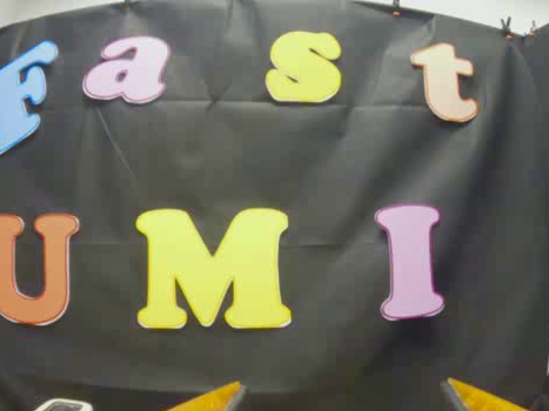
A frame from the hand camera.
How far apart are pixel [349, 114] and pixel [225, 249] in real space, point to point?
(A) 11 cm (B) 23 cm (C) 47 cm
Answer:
(C)
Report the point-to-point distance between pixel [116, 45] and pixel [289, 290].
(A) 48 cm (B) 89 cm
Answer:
(B)
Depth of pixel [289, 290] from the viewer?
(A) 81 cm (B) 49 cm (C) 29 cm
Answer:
(A)
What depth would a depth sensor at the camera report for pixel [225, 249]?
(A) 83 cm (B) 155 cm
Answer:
(A)
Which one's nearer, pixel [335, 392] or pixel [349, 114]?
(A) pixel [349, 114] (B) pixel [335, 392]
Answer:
(B)
